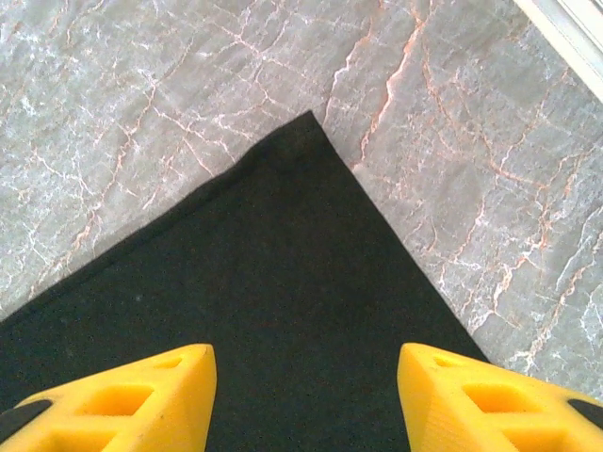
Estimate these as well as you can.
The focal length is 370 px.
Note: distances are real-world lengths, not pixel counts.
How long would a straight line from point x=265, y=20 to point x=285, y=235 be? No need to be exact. Roughly 4 inches
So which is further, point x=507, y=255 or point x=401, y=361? Point x=507, y=255
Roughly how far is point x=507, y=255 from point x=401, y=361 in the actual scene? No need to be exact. Roughly 3 inches
